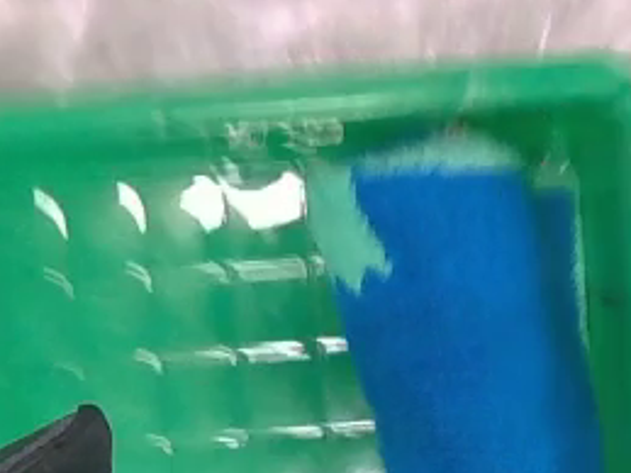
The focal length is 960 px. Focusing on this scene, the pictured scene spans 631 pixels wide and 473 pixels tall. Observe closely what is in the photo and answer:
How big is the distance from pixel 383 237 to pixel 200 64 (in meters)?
0.091

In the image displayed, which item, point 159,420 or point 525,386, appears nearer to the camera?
point 525,386

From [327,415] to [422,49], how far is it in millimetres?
119

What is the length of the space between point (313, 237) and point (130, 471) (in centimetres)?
9.6

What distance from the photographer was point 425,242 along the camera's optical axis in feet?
0.820

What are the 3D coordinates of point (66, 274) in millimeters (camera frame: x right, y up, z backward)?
(-77, -13, -310)

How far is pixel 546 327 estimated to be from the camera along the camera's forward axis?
25.4cm

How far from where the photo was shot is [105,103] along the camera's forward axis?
251 mm

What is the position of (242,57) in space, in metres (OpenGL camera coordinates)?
(-0.022, 0.055, -0.305)

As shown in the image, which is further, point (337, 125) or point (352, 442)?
point (352, 442)

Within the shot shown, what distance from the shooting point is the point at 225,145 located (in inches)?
11.68

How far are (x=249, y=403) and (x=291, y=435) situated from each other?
0.017m

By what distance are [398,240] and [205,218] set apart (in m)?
0.077

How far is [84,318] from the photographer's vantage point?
1.018 ft

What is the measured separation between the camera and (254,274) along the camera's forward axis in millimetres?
305

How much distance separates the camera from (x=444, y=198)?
0.250m

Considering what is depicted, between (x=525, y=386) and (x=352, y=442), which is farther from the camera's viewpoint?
(x=352, y=442)

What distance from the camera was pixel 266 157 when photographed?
30.0 cm

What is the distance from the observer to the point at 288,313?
0.997 feet

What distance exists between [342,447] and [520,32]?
14.2 cm

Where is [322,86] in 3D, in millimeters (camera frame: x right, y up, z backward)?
(2, 37, -245)
